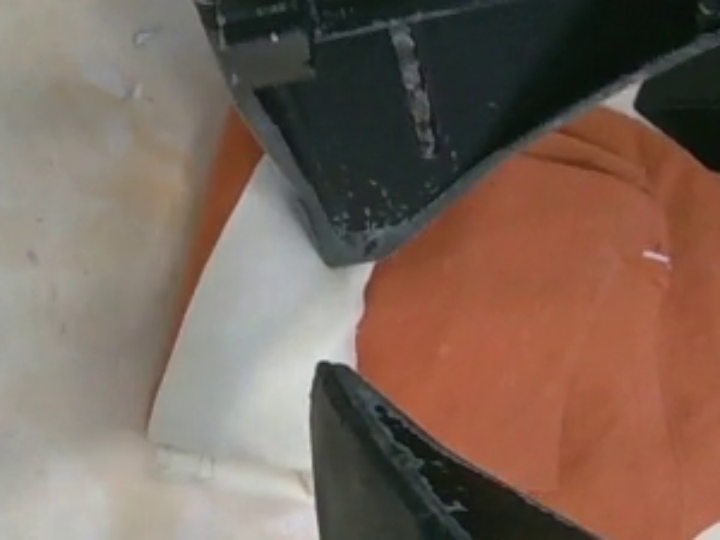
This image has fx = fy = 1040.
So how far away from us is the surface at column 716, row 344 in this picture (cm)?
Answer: 27.6
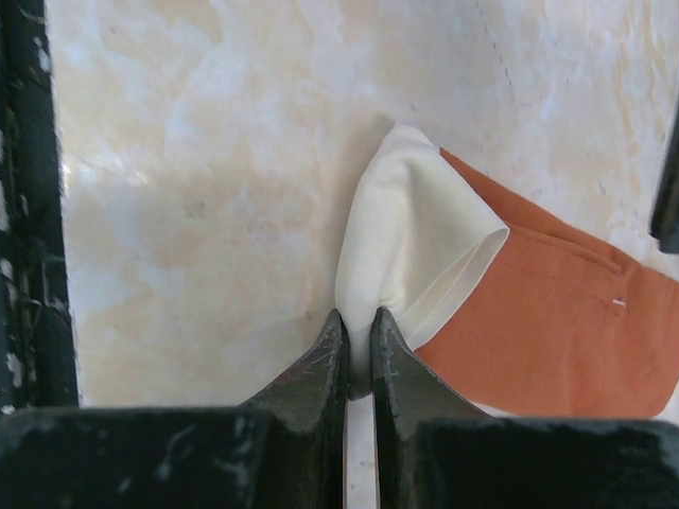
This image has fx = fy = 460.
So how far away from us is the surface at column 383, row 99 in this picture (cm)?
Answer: 15.8
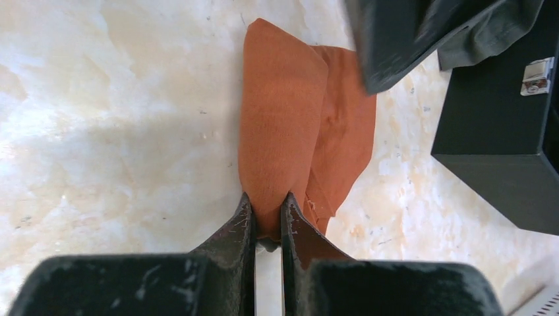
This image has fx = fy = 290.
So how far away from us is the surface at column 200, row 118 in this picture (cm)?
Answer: 14.4
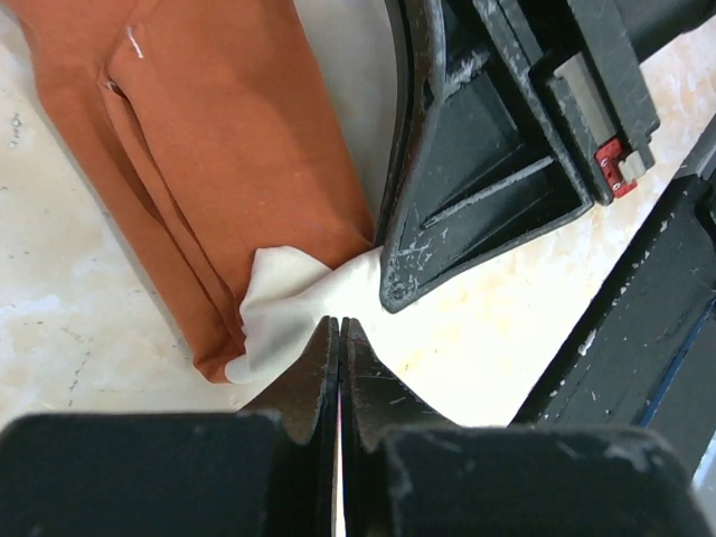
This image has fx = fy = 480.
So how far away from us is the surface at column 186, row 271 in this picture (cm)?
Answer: 16.8
